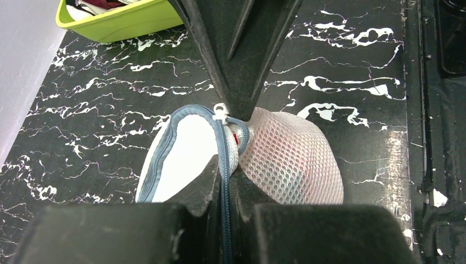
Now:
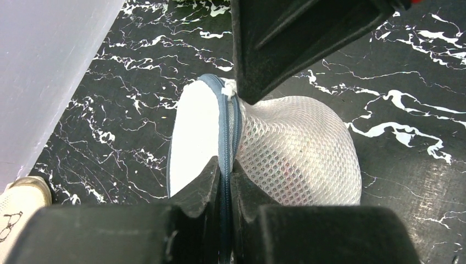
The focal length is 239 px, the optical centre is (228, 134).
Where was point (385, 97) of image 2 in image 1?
[302, 83]
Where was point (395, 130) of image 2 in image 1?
[318, 109]
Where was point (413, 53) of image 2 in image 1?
[315, 43]
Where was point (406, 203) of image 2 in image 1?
[343, 172]
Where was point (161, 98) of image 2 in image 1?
[101, 137]
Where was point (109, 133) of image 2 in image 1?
[49, 187]
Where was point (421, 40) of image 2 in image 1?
[318, 32]
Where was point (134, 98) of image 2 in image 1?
[73, 144]
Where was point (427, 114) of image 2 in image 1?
[339, 89]
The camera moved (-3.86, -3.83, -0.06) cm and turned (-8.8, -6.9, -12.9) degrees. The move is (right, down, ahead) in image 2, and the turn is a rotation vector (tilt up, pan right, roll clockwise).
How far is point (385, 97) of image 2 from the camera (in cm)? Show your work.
Match in image 1: (302, 83)
Lens distortion: small
With the camera's turn undone = (302, 83) rotated by (8.8, 6.9, 12.9) degrees = (354, 63)
Parallax in y = 63 - 97 = -34 px
Pixels from centre = 63 - 134 = -71 px
Depth = (focal length * move down - pixels from centre * move ahead) / parallax = (239 * (-3.83) - (-71) * (-0.06)) / (-34) = (-915.37 - 4.26) / (-34) = -919.63 / (-34) = 27.0 cm
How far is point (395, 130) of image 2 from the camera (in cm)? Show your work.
Match in image 1: (318, 109)
Lens distortion: small
With the camera's turn undone = (318, 109) rotated by (8.8, 6.9, 12.9) degrees = (363, 95)
Parallax in y = 95 - 130 = -35 px
Pixels from centre = 95 - 134 = -39 px
Depth = (focal length * move down - pixels from centre * move ahead) / parallax = (239 * (-3.83) - (-39) * (-0.06)) / (-35) = (-915.37 - 2.34) / (-35) = -917.71 / (-35) = 26.2 cm
